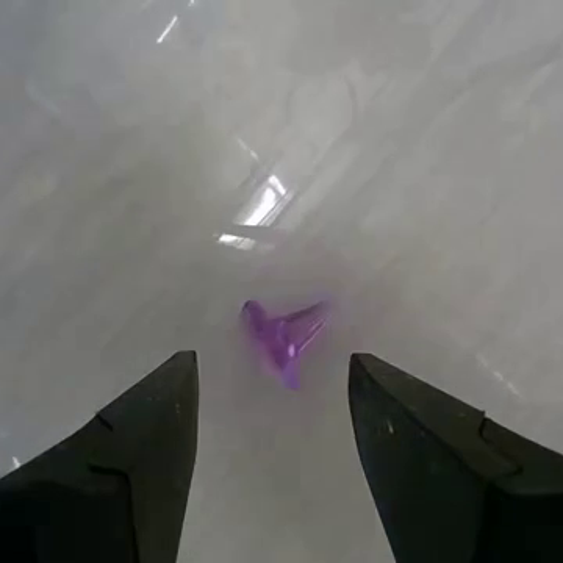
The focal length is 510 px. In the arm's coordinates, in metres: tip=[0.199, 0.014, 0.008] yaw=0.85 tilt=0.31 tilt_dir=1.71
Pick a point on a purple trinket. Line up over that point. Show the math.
Purple trinket: at (282, 335)
Where the gripper would land: (256, 355)
Error right in the picture ≈ 0.007 m
Error up in the picture ≈ 0.005 m
Picture right, in the arm's axes = (cos(yaw), sin(yaw)) = (cos(0.85), sin(0.85)) = (0.660, 0.751)
Picture up, in the arm's axes = (-sin(yaw), cos(yaw)) = (-0.751, 0.660)
Move = error right × picture right + error up × picture up = 0.007 × (0.660, 0.751) + 0.005 × (-0.751, 0.660) = (0.001, 0.009) m
Goal = tip + move = (0.199, 0.014) + (0.001, 0.009) = (0.200, 0.023) m
Distance to move = √(0.001² + 0.009²) = 0.009 m
Lined up before the move (within 0.02 m)? 0.009 < 0.02, so yes
